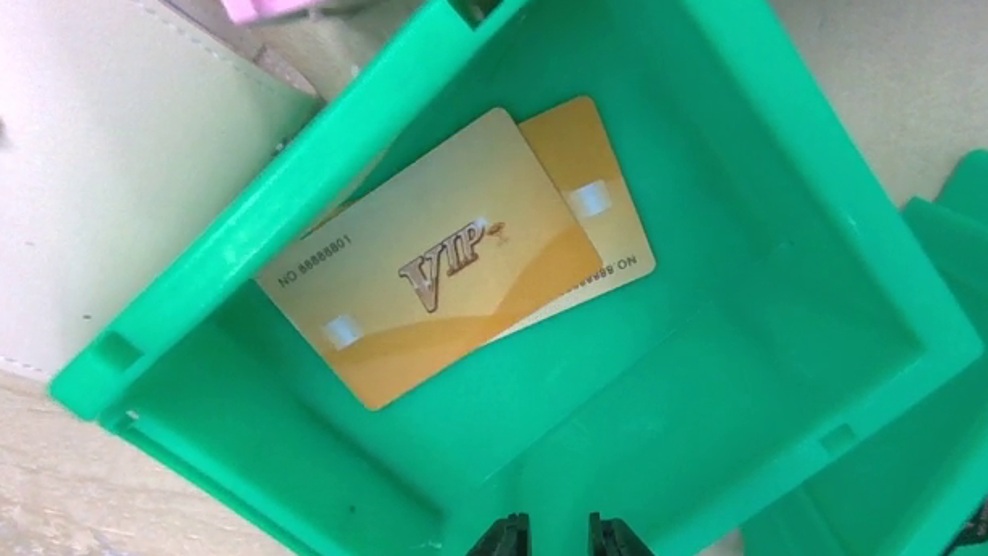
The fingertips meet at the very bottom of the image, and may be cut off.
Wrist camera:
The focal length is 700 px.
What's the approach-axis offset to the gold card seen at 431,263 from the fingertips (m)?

Something like 0.086 meters.

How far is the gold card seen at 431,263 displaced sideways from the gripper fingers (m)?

I'd say 0.037 meters left.

